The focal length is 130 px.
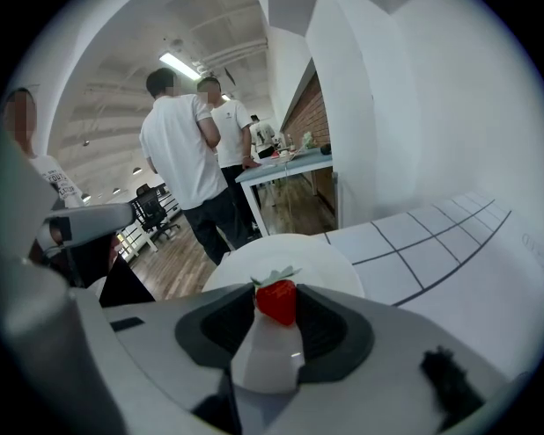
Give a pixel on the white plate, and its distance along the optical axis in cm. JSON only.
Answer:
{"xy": [332, 265], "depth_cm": 10.6}

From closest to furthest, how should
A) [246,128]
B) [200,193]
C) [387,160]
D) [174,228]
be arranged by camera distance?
[387,160]
[200,193]
[246,128]
[174,228]

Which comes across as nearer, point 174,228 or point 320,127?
point 320,127

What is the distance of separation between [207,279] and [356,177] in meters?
1.416

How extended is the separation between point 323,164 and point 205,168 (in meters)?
0.686

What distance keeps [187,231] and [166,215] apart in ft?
2.024

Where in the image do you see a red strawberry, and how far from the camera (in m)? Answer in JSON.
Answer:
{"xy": [277, 300], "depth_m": 0.093}

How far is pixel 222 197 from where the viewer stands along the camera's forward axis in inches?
29.43

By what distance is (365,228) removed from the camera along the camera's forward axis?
0.509 ft

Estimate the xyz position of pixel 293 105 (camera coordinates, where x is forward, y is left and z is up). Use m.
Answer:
(1.573, -0.297, 1.609)

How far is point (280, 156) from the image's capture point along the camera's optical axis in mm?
1239

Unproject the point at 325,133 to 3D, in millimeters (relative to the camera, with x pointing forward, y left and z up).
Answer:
(1056, -484, 781)

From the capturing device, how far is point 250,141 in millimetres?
1098

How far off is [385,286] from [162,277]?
199.4 cm

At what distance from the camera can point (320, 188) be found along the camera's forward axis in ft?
5.882

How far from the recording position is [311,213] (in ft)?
5.478

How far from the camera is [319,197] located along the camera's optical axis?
1.929 metres

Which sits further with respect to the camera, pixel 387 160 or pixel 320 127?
pixel 320 127

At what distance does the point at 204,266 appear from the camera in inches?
51.94
